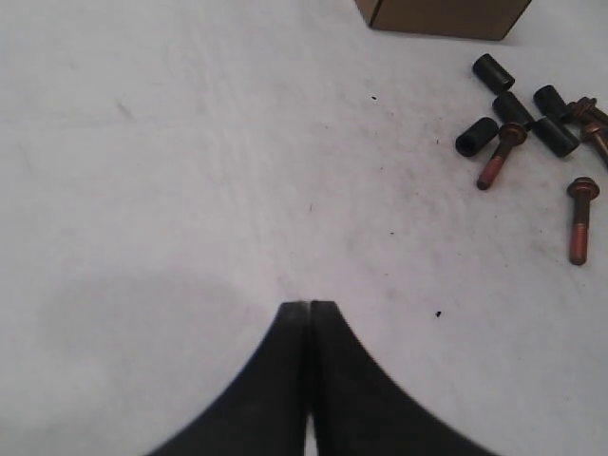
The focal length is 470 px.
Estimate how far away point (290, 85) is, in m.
0.328
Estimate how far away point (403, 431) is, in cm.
6.5
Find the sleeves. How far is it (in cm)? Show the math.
Location: (494, 72)
Endpoints: (477, 60), (507, 89)
Size in pixels = √((507 − 477)² + (89 − 60)²) = 42 px
Physical size ≈ 3.5 cm
Distance from the camera = focal length × physical size / size in pixels = 470 × 3.5 / 42 = 39.2 cm
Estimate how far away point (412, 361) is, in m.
0.232
